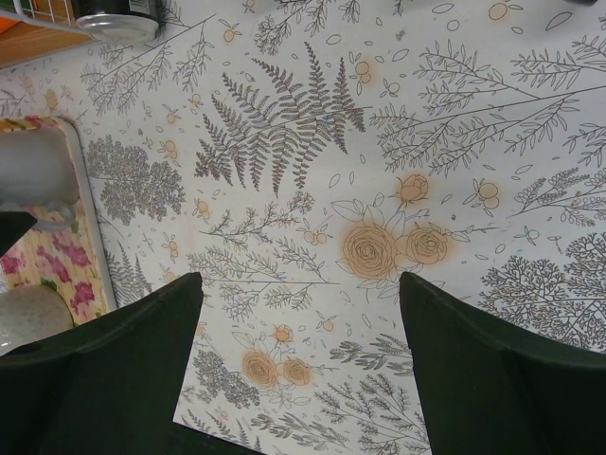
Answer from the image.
Prompt: In the camera's view, which direction should the gripper travel to reach the mug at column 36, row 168, left or right?
Response: left

Prompt: To grab the mug, should the operator jog the gripper to the right or left, as seen in the camera image?
Response: left

Prompt: To move the flowered tray at column 66, row 260 away from the middle of the image, do I slide it left or right?
Response: left

